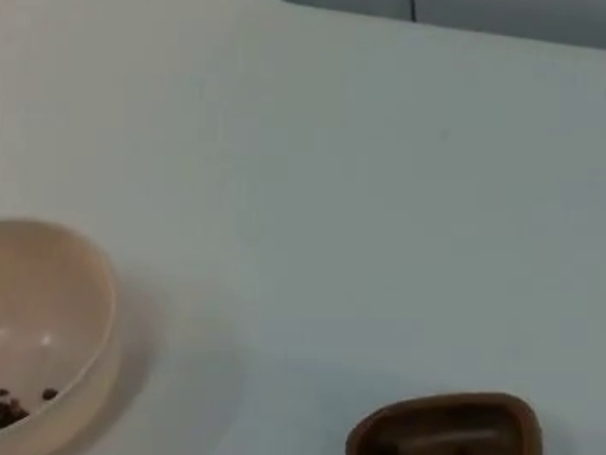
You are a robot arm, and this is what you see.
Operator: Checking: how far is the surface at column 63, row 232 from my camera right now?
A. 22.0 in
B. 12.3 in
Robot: A.
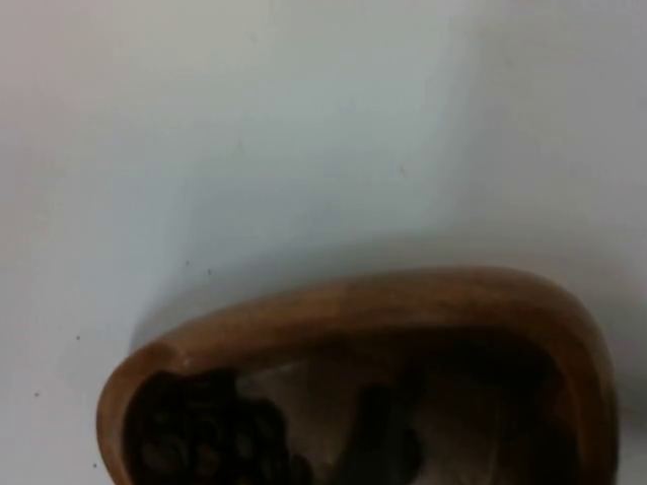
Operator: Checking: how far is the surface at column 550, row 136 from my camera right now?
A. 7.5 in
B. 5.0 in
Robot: B.
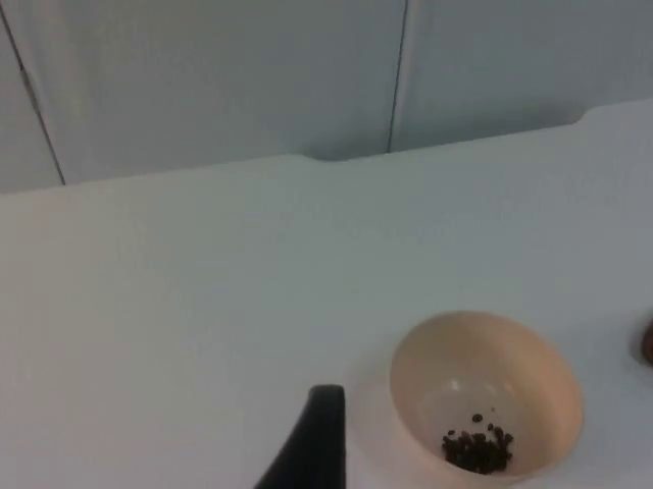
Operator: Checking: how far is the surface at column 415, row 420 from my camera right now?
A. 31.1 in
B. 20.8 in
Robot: B.
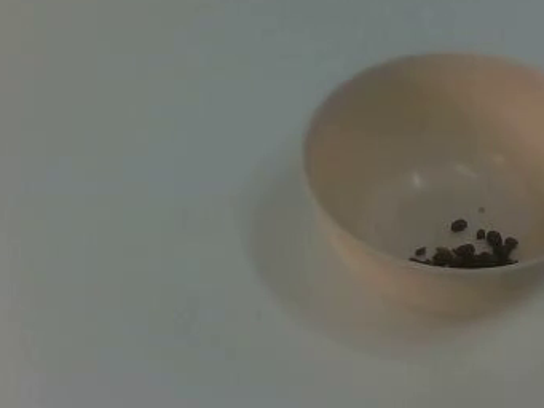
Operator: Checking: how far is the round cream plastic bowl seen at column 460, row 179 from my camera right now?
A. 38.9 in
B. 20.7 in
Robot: B.
